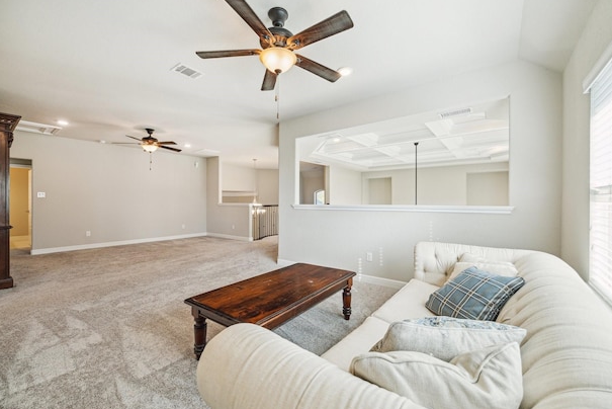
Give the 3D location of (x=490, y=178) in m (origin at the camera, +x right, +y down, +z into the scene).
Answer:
(5.86, -0.83, 8.33)

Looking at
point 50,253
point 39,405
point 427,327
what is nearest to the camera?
point 427,327

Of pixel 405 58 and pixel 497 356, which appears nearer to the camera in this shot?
pixel 497 356

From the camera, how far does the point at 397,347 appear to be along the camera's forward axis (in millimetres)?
869

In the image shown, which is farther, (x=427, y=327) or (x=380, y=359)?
(x=427, y=327)

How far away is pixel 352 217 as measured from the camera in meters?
3.77

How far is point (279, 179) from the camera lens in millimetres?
4553

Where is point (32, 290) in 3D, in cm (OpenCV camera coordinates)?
(-344, 107, 324)

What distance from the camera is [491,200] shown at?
838 cm

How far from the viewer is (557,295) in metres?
1.05

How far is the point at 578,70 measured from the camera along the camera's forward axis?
1.97 metres

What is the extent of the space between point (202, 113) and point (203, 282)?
2625 mm

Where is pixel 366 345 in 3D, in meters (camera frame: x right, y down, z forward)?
(0.31, 0.72, 1.34)

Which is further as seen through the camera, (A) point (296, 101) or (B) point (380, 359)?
(A) point (296, 101)

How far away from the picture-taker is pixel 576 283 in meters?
1.20

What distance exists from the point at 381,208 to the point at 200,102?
9.65 feet

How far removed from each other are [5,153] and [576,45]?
20.2 feet

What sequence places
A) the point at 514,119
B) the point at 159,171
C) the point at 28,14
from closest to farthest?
the point at 28,14, the point at 514,119, the point at 159,171

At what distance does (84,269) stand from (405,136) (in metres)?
6.17

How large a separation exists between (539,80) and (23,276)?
6.89m

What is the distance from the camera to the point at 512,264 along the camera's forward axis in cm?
188

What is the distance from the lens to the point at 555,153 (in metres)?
2.43

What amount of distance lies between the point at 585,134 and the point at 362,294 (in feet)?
8.02
